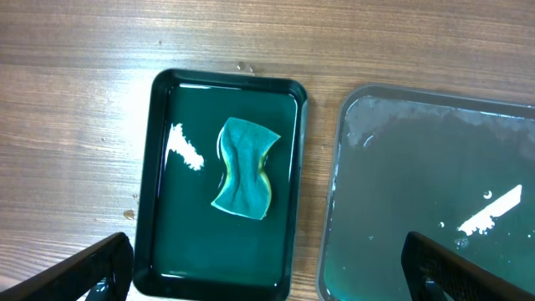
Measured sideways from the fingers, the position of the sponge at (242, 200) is 1.2 inches left.
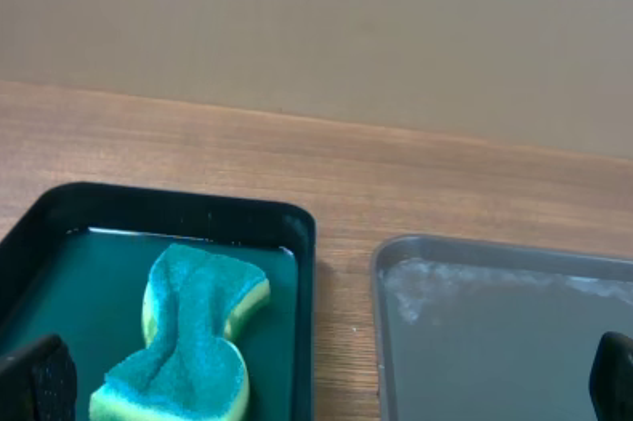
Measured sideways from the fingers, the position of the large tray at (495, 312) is 4.5 inches right.
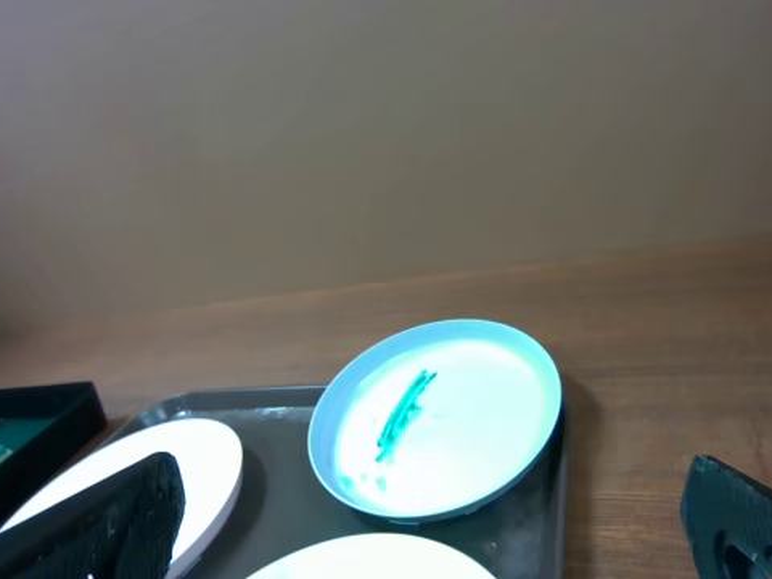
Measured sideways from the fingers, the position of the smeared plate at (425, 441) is 0.3 inches left.
